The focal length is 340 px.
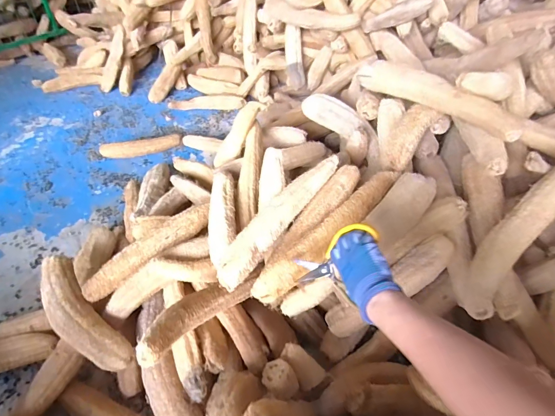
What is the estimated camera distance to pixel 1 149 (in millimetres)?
1512

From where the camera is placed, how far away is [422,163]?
916mm

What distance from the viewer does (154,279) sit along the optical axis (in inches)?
30.80

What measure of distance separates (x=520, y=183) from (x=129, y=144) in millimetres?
1435

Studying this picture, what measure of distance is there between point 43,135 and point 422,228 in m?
1.718

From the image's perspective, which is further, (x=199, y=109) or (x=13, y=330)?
(x=199, y=109)

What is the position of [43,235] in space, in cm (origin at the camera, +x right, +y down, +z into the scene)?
(-80.3, 9.6, 115.0)

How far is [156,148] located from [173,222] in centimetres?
76.7

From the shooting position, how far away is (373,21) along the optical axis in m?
1.456

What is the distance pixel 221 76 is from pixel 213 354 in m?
1.638

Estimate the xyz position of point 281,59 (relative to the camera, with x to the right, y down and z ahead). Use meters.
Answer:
(0.021, -0.777, 1.796)

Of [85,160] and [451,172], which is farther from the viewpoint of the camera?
[85,160]

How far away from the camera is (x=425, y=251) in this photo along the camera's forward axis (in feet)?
2.481

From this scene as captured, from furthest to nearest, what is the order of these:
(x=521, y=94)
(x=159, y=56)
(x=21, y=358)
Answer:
(x=159, y=56) > (x=521, y=94) > (x=21, y=358)

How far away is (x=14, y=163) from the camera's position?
4.706ft

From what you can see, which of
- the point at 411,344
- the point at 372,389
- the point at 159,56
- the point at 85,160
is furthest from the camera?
the point at 159,56

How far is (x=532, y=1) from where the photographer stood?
4.700ft

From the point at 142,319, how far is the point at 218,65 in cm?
162.4

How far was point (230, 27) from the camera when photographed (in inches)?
85.32

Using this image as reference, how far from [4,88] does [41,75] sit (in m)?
0.247

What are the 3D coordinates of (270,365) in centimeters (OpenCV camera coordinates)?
(-1.4, 32.6, 68.2)

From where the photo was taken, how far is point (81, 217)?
1.221 meters

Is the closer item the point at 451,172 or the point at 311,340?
the point at 311,340
